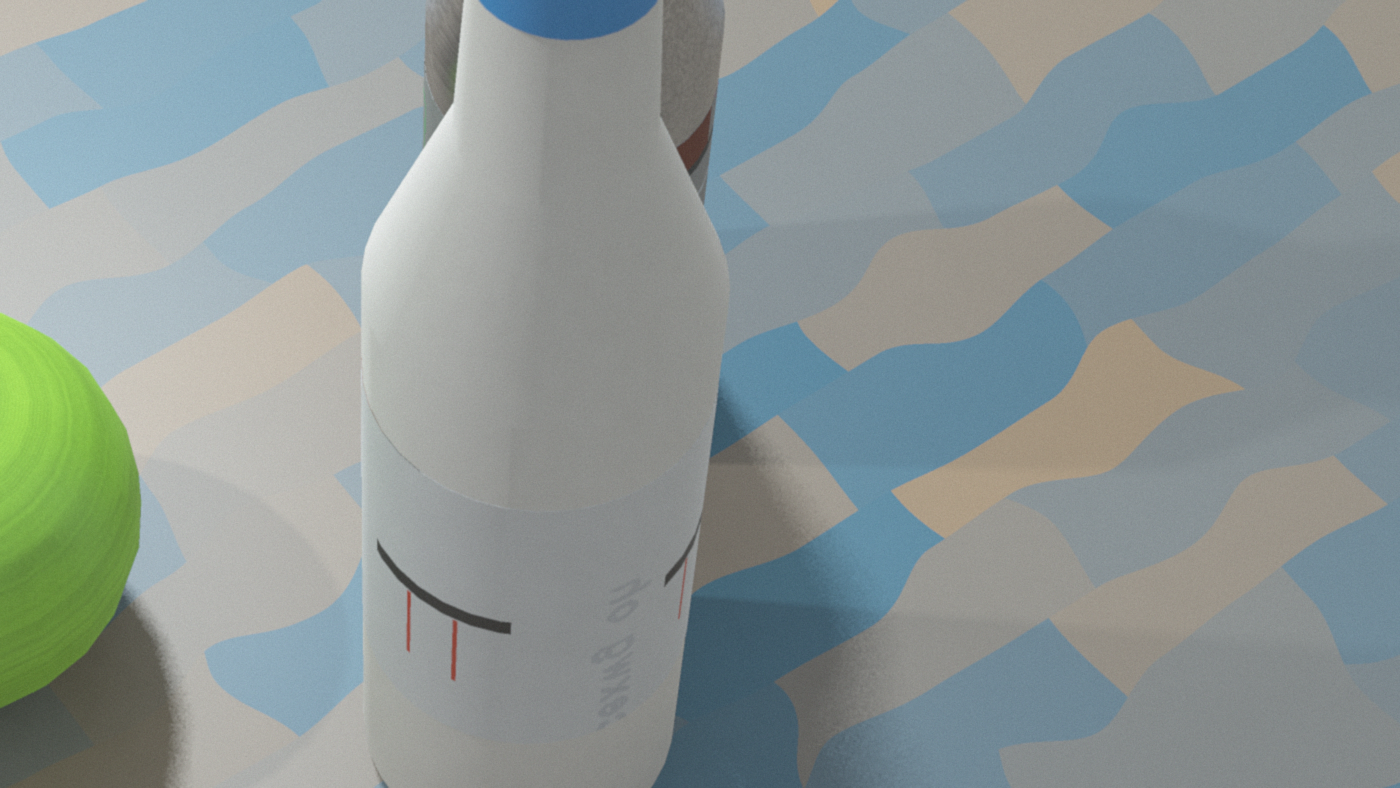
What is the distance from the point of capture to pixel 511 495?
1.924 ft

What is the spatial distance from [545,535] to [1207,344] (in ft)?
0.71

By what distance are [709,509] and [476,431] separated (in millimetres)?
162

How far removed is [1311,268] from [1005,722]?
137mm

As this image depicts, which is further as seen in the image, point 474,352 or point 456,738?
point 456,738

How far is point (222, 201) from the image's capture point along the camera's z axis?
768 mm

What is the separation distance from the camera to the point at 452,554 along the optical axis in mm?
606

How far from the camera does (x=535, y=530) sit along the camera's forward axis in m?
0.59

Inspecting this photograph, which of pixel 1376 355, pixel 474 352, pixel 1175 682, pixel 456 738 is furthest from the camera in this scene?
pixel 1376 355

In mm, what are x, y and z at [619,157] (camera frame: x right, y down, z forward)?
(-12, -36, 544)

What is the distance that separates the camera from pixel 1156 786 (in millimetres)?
701

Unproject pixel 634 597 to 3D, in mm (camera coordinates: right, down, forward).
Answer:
(-11, 35, 622)

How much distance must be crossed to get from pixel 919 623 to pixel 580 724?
9.7 cm

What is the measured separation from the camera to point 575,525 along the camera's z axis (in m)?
0.59

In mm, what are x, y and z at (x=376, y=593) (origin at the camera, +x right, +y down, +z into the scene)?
(-57, 35, 641)

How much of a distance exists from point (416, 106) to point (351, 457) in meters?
0.09

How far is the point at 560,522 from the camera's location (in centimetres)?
59.3

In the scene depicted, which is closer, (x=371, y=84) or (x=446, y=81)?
(x=446, y=81)

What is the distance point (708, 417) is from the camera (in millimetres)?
602

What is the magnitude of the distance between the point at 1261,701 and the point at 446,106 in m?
0.20

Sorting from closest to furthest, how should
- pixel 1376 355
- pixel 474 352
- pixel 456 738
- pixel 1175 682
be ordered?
pixel 474 352 → pixel 456 738 → pixel 1175 682 → pixel 1376 355

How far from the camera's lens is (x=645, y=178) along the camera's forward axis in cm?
55.4

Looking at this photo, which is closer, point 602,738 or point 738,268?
point 602,738
